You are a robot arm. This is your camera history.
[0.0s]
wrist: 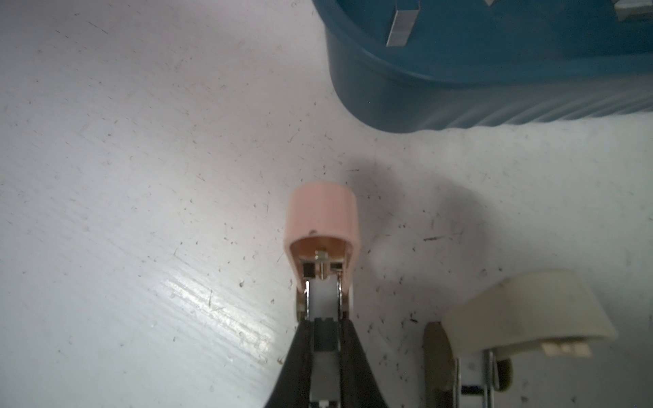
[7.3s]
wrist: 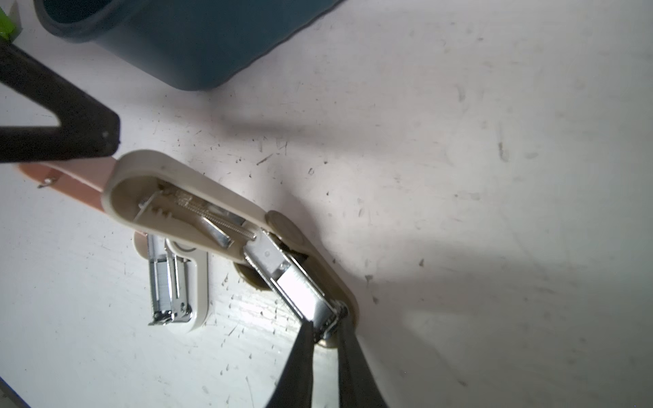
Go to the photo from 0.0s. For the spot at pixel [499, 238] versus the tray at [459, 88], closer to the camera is the tray at [459, 88].
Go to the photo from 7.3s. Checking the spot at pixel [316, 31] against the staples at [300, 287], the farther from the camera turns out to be the spot at pixel [316, 31].
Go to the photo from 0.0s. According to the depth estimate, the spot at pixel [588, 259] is 12.7 centimetres from the camera.
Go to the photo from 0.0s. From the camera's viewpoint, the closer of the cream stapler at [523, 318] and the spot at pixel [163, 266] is the cream stapler at [523, 318].
